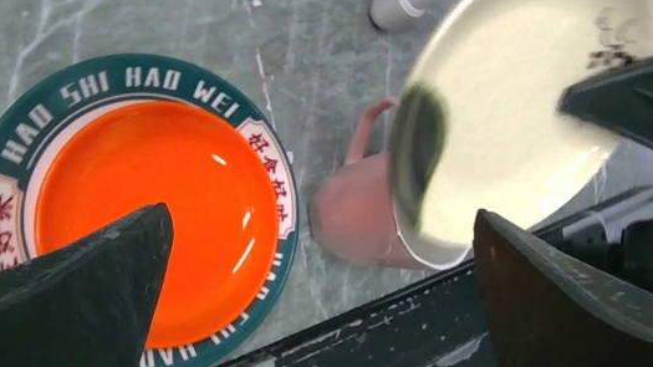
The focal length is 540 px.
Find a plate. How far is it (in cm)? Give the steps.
Pixel: (90, 156)
Opposite edges: (5, 116), (277, 294)
Size in the image = sqrt((277 - 5)^2 + (294 - 116)^2) = 325 px
True size: about 19.9 cm
Distance from the camera = focal length * true size / size in the image = 540 * 19.9 / 325 = 33.1 cm
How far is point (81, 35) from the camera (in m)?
0.341
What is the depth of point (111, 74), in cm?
32.9
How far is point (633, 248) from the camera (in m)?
0.526
